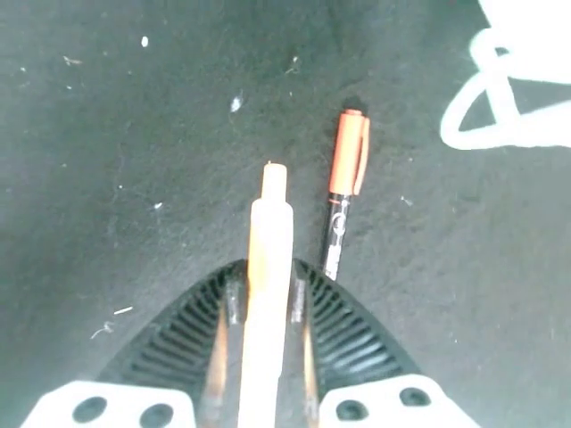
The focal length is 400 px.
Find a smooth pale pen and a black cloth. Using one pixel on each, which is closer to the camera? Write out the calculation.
Smooth pale pen: pixel (267, 233), depth ~ 12.3 cm
Black cloth: pixel (107, 134), depth ~ 18.5 cm
Comparison: 12.3 < 18.5
Closer: smooth pale pen
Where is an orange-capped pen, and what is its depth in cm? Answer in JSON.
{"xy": [343, 196], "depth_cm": 21.5}
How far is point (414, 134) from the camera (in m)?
0.220
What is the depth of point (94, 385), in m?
0.077
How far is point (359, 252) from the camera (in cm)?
22.8
